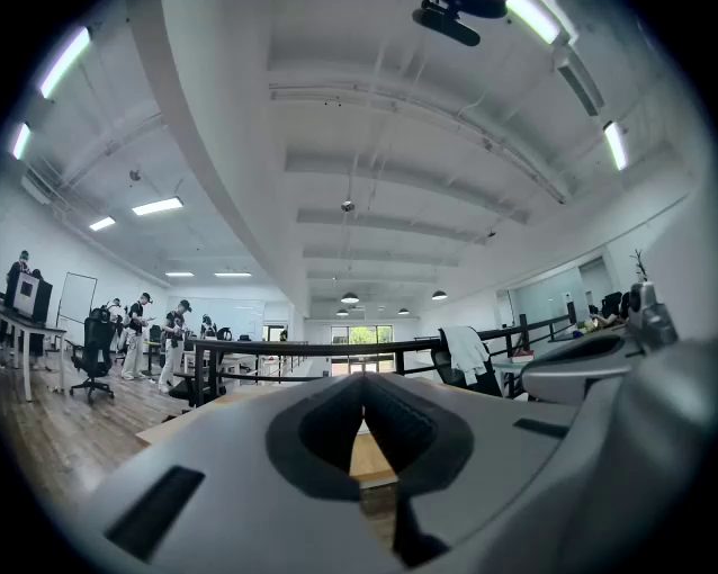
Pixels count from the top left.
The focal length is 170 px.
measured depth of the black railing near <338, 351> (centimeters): 112
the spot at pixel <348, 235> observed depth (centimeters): 418
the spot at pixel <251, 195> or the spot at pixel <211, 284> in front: spot at pixel <251, 195>
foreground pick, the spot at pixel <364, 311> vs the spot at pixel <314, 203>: spot at pixel <314, 203>
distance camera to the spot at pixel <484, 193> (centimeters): 275
